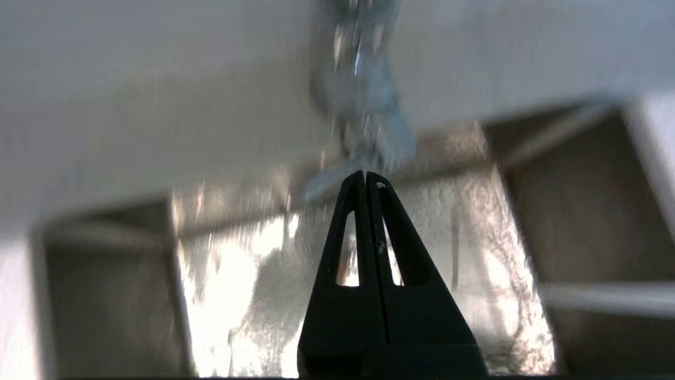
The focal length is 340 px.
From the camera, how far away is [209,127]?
0.889 feet

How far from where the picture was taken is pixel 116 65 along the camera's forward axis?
0.825 feet

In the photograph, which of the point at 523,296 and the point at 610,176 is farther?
the point at 523,296

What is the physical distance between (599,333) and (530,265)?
0.12 m

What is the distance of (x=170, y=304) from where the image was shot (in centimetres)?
42.8

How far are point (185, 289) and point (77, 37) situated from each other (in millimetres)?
331

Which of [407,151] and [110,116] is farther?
[110,116]

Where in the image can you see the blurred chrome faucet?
(369, 121)

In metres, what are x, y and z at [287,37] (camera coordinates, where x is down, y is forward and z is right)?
(-0.125, 0.272, -0.038)

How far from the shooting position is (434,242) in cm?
49.6

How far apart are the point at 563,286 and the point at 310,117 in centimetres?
39.9

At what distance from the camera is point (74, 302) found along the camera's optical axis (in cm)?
27.1

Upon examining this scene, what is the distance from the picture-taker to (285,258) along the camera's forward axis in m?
0.48

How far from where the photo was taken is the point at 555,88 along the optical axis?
0.30 metres

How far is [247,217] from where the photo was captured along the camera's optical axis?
1.580ft

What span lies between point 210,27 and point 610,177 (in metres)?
0.40

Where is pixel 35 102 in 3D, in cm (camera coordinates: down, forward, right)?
(-6.9, 25.9, -22.7)

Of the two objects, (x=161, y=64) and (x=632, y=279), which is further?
(x=632, y=279)
